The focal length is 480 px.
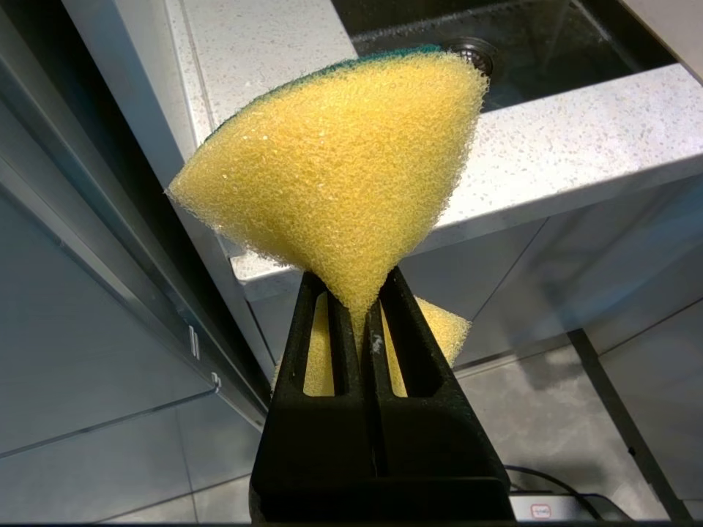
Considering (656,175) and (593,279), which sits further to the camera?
(593,279)

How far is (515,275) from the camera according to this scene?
1.944 ft

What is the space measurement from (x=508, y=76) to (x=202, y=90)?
546 millimetres

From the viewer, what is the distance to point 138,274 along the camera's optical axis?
238 mm

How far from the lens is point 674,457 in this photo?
95.6 centimetres

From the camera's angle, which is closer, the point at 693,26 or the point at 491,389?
the point at 693,26

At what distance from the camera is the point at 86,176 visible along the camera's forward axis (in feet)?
0.632

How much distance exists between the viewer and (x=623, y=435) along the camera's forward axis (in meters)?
0.992

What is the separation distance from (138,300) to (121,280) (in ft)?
0.070

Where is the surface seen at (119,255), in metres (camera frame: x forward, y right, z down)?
(0.218, -0.110, -0.004)

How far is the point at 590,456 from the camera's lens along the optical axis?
969 mm

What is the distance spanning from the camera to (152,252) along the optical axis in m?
0.258

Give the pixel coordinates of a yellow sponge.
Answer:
[340,161]

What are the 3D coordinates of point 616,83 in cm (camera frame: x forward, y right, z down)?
(45.9, 24.4, -16.6)

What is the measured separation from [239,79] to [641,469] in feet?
3.361

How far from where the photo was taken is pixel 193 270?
35.2 centimetres

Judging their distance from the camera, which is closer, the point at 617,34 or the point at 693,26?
the point at 693,26

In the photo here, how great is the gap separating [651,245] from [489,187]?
15.30 inches
